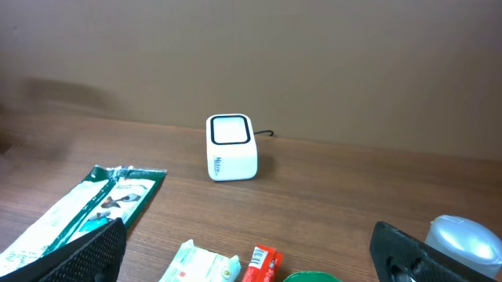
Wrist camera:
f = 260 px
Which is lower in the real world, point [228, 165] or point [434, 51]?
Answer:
Point [228, 165]
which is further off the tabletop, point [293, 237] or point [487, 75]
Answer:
Point [487, 75]
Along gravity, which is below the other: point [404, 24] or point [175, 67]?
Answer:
Point [175, 67]
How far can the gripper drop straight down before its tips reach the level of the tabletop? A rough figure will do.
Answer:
~190 millimeters
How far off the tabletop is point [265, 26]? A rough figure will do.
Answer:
~257 millimeters
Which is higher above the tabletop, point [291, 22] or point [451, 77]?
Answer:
Point [291, 22]
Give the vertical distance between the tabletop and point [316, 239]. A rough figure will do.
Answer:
~0 millimeters
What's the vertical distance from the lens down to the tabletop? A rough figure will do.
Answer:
~261 millimeters
